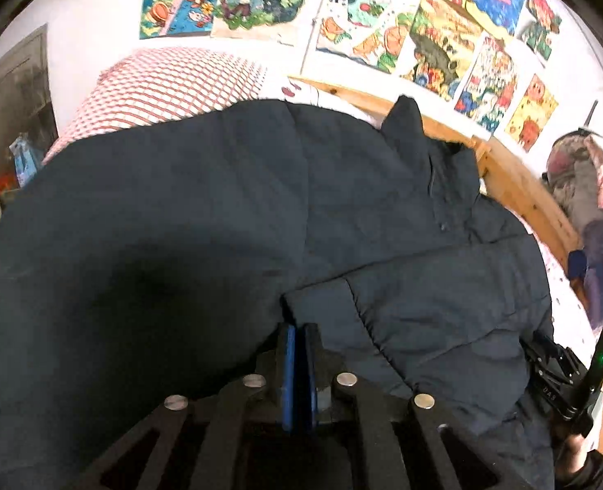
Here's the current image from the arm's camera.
what is distance of the dark jacket at column 228, row 236 to the camera
I need it in inches. Round it.
Answer:
5 in.
what is distance of the spot at column 416, row 196 to the camera
I need it in inches. Round it.
Answer:
9 in.
what is distance of the spot at column 129, row 288 to the camera
I need it in inches. Round it.
Answer:
4 in.
what is distance of the spot at column 433, row 70 to the camera
I need it in inches. Round it.
Answer:
24 in.
what is distance of the spot at column 131, row 189 to the camera
I need it in inches. Round it.
Answer:
5 in.
what is distance of the spot at column 262, row 389 to the camera
I need it in inches. Round it.
Answer:
3 in.
